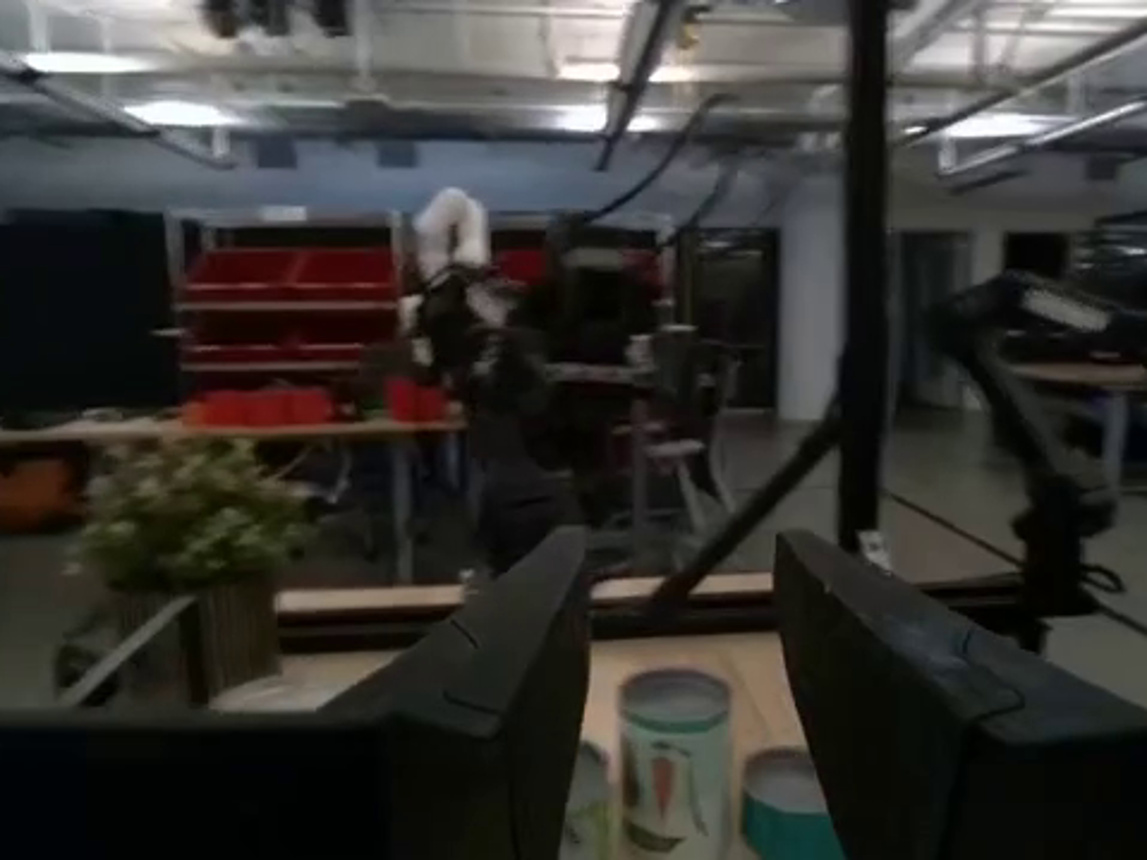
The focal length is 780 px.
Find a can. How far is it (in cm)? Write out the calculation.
Location: (678, 741)
Endpoints: (623, 764), (729, 764)
Size in the image = 729 − 623 = 106 px
Real size ≈ 5.8 cm
Distance = focal length × real size ÷ size in the image = 780 × 5.8 ÷ 106 = 42.7 cm
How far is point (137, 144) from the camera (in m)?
4.750
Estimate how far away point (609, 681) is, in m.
0.719
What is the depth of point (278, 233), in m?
3.990
